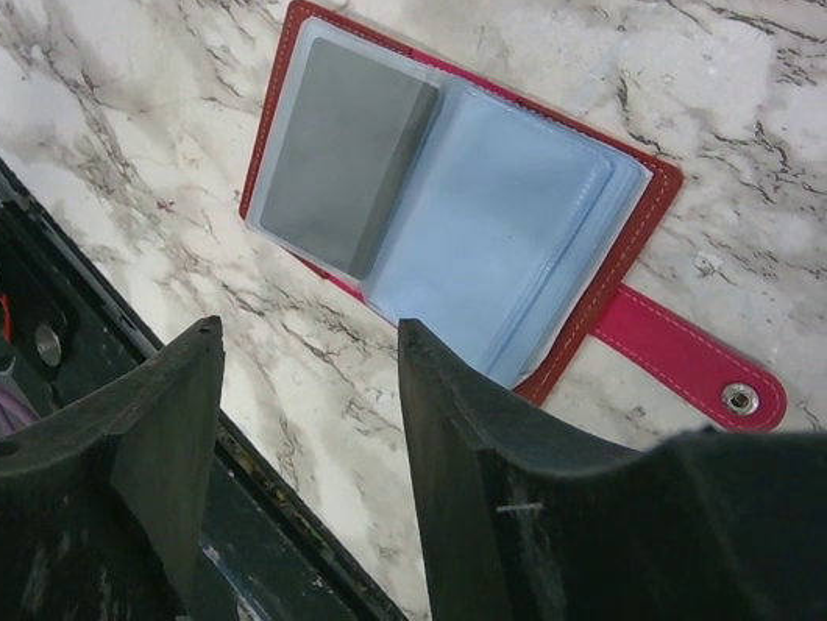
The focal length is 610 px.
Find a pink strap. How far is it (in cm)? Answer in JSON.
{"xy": [721, 383], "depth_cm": 18.4}
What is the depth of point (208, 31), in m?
0.287
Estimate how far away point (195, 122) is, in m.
0.304
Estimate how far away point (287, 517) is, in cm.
33.2
